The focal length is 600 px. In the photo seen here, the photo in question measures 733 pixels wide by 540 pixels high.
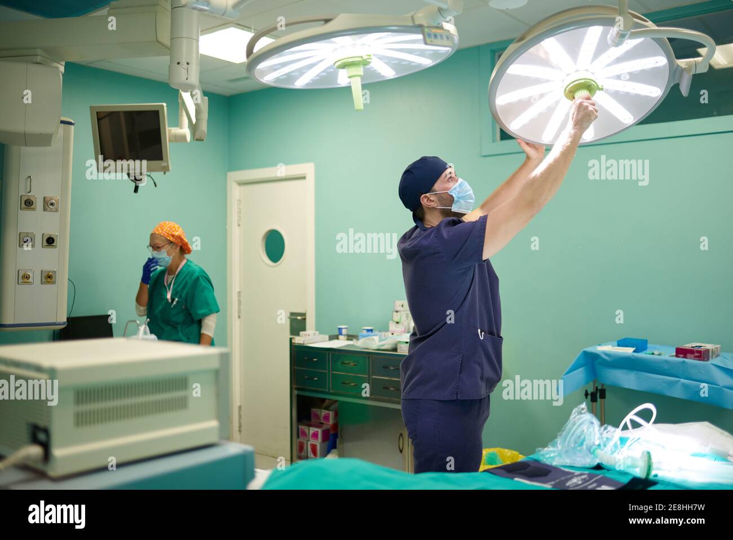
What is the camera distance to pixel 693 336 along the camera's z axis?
304cm

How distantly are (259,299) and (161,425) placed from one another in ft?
12.9

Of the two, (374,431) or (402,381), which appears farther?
(374,431)

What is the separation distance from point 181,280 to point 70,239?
3.75ft

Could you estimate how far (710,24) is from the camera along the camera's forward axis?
3.10m

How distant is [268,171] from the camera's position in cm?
464

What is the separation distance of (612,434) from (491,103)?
1.07 metres

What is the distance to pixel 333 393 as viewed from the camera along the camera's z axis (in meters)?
3.81

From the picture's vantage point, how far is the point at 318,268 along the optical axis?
442 cm

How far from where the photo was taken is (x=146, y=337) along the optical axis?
3.85 ft

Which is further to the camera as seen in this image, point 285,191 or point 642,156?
point 285,191

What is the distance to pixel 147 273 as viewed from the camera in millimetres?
3555

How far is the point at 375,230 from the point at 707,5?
7.45 feet

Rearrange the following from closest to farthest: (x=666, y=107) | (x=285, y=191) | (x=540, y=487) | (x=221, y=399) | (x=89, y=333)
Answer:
(x=221, y=399) → (x=540, y=487) → (x=666, y=107) → (x=89, y=333) → (x=285, y=191)

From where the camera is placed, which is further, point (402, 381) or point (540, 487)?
point (402, 381)

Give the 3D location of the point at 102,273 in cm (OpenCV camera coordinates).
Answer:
(-177, 3, 406)

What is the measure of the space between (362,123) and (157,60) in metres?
1.40

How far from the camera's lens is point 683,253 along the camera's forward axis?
3.09 meters

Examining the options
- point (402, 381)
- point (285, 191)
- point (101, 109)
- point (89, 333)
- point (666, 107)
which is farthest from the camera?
point (285, 191)

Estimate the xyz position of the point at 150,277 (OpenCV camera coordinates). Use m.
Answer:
(-1.27, 0.04, 3.54)

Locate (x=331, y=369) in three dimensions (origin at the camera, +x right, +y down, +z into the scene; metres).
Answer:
(-0.22, 0.63, 3.81)

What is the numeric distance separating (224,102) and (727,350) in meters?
3.94

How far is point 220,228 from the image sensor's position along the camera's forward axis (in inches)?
190
